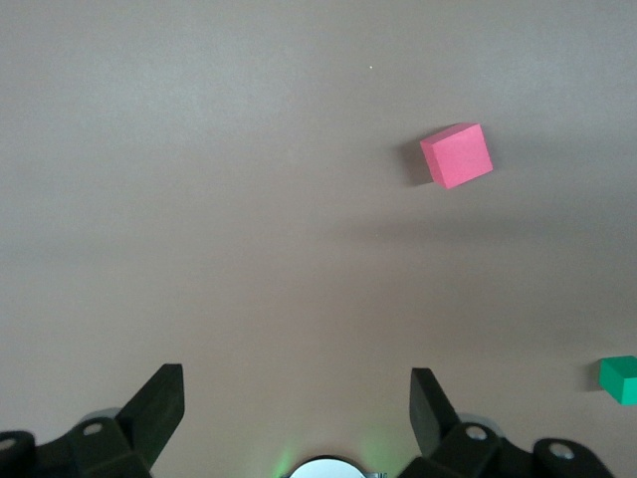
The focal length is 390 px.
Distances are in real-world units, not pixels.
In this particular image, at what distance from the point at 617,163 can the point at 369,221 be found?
34.2cm

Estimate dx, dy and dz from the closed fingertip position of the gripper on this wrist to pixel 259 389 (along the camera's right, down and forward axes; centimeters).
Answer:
(-9.3, 18.1, 47.5)

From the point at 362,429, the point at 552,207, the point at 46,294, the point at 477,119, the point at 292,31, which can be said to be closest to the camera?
the point at 292,31

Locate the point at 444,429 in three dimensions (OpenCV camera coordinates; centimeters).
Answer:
(3.6, 5.5, 11.3)

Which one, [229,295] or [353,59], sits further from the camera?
[229,295]

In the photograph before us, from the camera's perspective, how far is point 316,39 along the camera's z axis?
18.66 inches

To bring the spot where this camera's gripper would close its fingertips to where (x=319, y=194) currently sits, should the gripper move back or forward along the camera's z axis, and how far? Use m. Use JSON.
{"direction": "forward", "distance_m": 0.371}

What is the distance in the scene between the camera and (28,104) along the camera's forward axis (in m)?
0.502

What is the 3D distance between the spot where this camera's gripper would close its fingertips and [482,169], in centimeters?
39.2

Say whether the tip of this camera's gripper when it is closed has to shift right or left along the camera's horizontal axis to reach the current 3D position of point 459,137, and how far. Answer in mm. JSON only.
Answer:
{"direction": "right", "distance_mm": 172}

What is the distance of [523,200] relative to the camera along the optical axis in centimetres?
53.4

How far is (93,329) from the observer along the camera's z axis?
1.990 feet

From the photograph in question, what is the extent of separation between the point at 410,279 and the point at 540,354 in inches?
9.99

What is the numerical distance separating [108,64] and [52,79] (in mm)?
78

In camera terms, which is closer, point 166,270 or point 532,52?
point 532,52

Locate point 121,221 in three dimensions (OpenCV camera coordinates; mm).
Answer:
(-287, -31, 551)

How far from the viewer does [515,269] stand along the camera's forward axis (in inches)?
22.31

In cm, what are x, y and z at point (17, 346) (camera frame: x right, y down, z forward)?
(-49.1, 16.6, 61.8)

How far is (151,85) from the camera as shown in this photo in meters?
0.493

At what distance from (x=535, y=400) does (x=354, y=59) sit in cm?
60.8

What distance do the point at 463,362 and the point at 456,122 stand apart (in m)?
0.372

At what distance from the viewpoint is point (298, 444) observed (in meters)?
0.674

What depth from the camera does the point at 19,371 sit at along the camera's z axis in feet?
2.080

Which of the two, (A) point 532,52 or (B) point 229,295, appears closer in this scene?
(A) point 532,52

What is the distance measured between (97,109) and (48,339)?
377mm

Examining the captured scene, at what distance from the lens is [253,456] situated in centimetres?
68.4

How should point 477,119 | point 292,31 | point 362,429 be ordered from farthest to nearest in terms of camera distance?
point 362,429, point 477,119, point 292,31
